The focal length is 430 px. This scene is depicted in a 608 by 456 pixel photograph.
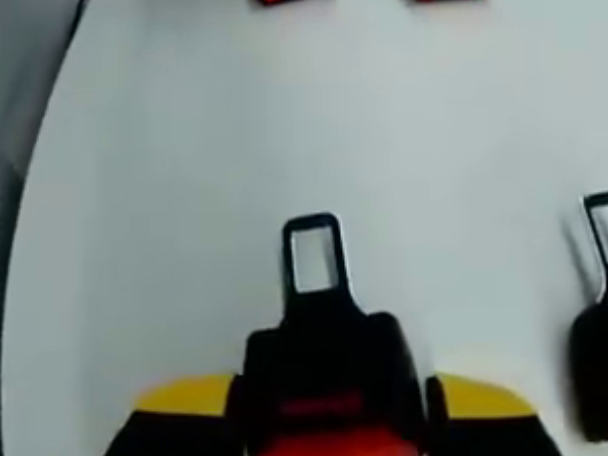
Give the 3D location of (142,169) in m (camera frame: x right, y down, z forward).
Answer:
(-0.079, -0.027, 0.197)

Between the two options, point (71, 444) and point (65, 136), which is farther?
point (65, 136)

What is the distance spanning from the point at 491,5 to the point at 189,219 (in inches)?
8.17

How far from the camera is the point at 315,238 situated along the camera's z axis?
16.3cm

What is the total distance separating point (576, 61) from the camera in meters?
0.181

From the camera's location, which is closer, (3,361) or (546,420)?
(546,420)

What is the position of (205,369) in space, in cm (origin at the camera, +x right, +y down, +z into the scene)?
(-3.5, 5.1, 14.6)

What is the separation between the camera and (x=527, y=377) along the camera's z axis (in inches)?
4.83

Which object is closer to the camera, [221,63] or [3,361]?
[3,361]

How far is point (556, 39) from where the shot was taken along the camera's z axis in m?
0.191

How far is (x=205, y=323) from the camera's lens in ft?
0.507

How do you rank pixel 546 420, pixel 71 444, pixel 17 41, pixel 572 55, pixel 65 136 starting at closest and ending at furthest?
1. pixel 546 420
2. pixel 71 444
3. pixel 572 55
4. pixel 65 136
5. pixel 17 41

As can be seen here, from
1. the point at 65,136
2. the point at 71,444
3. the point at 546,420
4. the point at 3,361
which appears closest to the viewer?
the point at 546,420

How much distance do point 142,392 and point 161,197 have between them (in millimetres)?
86

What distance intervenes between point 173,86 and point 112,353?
14.7 centimetres

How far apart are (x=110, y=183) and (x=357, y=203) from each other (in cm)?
12.2

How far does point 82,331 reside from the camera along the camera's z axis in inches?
6.36

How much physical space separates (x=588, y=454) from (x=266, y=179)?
165 millimetres

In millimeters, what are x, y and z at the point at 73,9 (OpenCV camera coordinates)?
(-215, -195, 315)

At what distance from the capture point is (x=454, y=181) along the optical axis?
163 mm

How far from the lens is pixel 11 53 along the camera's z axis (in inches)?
9.86

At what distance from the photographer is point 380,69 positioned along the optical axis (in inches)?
7.85

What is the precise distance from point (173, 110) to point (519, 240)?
177 mm
